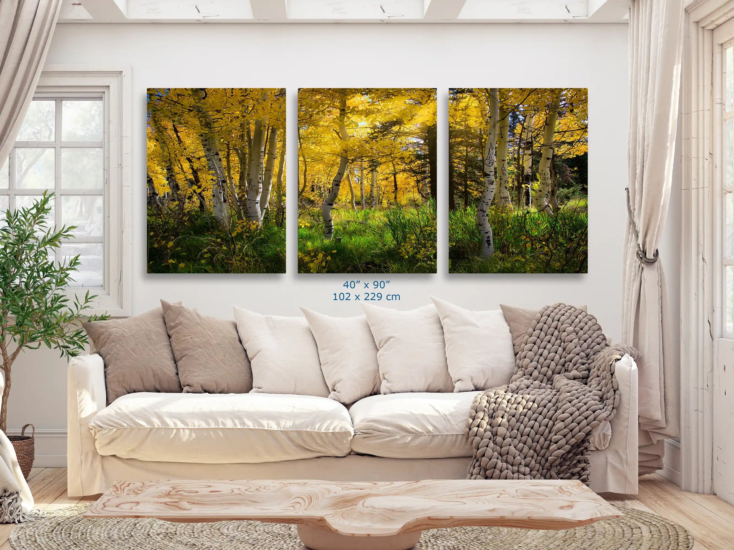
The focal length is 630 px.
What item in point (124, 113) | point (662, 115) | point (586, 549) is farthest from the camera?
point (124, 113)

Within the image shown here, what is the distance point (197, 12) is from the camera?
3783mm

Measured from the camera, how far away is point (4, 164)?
3.82 m

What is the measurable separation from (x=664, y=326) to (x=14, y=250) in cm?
342

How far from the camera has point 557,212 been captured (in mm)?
3877

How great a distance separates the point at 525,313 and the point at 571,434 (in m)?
0.83

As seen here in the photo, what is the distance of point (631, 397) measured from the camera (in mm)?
2803

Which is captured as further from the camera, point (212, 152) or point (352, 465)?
point (212, 152)

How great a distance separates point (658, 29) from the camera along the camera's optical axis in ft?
10.3

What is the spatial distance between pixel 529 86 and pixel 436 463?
2388 millimetres

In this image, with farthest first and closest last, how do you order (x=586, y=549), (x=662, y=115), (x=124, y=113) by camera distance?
1. (x=124, y=113)
2. (x=662, y=115)
3. (x=586, y=549)

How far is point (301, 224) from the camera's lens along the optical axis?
3863 mm

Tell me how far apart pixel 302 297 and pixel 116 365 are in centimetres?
119

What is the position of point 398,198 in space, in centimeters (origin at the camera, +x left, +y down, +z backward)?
(-19, -47, -387)

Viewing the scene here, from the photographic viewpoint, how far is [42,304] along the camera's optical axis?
11.2 ft

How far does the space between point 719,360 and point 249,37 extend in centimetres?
316

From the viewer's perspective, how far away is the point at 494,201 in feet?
12.7

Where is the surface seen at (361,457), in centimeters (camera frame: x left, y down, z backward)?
(2, 80, -279)

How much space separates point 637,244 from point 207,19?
109 inches

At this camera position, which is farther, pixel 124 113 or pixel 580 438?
pixel 124 113

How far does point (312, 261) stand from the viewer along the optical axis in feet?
12.7

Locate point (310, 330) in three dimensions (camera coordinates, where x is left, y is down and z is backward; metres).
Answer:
(0.31, 0.30, -3.43)

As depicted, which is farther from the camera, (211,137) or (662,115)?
(211,137)
